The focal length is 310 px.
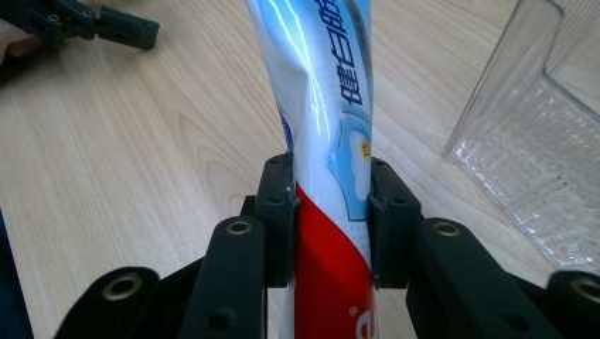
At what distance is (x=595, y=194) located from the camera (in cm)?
10.8

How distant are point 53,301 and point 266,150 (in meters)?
0.157

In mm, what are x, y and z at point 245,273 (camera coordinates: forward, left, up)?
(59, 10, -20)

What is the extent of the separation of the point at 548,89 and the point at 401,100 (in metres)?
0.103

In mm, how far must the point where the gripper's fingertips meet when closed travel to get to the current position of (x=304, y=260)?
35

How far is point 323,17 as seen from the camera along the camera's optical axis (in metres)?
0.079

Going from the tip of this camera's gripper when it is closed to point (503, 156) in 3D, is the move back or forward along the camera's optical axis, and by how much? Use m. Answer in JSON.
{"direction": "forward", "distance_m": 0.028}

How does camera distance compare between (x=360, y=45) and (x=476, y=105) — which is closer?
(x=360, y=45)

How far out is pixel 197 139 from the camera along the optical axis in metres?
0.212

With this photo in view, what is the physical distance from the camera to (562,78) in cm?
18.9

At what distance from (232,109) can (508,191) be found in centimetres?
17.3

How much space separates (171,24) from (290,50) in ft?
0.757

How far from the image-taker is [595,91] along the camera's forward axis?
0.598 feet

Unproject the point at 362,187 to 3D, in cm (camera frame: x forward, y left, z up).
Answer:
(8.4, -1.8, -0.5)

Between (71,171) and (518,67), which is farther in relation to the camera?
(71,171)

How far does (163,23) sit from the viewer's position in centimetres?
26.3

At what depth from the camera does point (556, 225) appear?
0.442ft

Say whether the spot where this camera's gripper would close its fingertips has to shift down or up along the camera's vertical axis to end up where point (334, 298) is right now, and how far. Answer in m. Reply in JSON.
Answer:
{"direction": "down", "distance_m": 0.025}

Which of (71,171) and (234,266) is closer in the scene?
(234,266)

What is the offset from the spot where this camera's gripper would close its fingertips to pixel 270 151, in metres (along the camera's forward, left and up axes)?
(0.088, 0.027, 0.020)

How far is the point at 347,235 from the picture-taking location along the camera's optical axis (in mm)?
81

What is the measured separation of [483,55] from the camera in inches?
8.09

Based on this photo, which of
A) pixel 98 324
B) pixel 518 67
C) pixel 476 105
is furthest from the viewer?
pixel 476 105

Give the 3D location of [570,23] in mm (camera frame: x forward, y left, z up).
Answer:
(144, -128, 69)

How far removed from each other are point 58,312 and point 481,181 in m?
0.254

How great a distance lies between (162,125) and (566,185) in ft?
0.754

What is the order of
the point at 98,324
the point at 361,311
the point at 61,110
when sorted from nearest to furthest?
the point at 98,324, the point at 361,311, the point at 61,110
